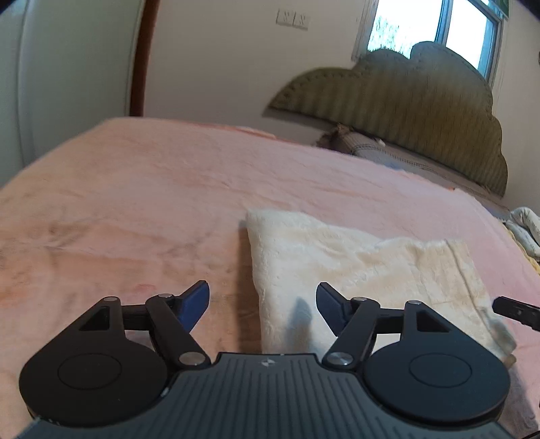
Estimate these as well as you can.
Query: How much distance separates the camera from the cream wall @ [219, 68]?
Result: Around 1.115 m.
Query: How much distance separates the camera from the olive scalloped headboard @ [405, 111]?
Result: Around 1.188 m.
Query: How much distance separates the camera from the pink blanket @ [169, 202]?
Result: Around 0.287 m.
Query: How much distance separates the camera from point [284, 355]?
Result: Around 0.064 m.
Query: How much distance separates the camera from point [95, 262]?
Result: Around 0.189 m.
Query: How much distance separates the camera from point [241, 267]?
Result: Around 0.237 m.
